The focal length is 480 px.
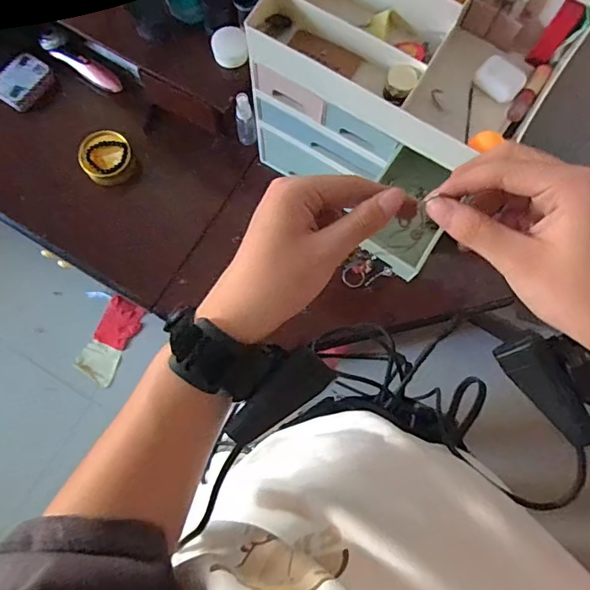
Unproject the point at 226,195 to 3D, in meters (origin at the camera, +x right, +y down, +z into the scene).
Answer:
(-0.124, -0.179, 0.857)

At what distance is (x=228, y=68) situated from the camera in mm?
732

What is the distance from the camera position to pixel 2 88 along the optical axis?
2.617 feet

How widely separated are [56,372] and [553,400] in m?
1.844

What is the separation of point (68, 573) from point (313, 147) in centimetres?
57.7

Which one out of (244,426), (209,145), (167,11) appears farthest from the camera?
(209,145)

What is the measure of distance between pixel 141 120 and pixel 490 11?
561mm

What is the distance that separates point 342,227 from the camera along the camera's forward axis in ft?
0.911

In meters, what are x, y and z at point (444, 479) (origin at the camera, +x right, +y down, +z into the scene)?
(0.104, 0.128, 0.329)

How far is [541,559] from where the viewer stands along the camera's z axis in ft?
0.845

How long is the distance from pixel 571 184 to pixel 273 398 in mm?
196

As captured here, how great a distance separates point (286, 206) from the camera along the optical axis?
10.70 inches

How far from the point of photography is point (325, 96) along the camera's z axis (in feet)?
1.801

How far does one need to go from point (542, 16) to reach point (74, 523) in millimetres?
638

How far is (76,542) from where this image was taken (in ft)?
0.876

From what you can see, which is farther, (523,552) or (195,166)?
(195,166)

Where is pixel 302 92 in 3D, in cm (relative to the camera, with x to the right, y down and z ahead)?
(0.9, -24.3, 57.0)

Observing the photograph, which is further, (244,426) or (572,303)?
(244,426)

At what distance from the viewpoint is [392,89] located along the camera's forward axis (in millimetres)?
524

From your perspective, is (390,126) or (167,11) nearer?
(390,126)

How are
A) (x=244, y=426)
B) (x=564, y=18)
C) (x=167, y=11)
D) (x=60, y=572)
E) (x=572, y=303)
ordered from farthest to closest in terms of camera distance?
(x=167, y=11), (x=564, y=18), (x=244, y=426), (x=572, y=303), (x=60, y=572)

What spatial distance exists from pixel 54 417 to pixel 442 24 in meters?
1.869

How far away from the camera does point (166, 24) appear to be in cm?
72.5
